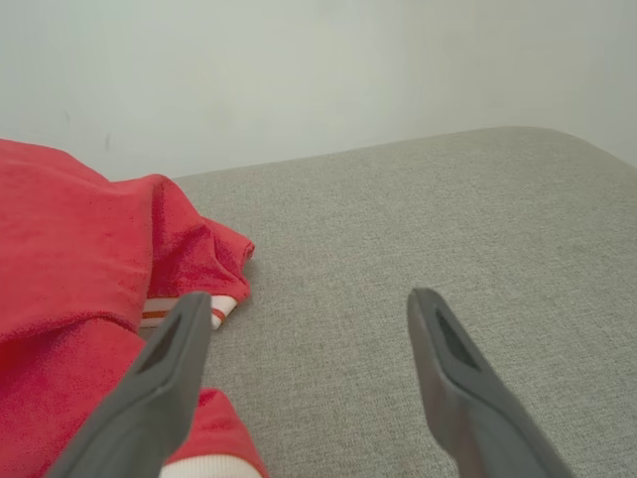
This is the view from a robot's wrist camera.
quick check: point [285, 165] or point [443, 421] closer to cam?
point [443, 421]
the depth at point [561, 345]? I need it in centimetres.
approximately 21.9 centimetres
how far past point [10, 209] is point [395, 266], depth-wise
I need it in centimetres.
approximately 7.3 centimetres
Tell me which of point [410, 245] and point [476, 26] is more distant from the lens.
point [476, 26]
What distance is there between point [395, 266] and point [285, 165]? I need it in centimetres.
approximately 20.2 centimetres
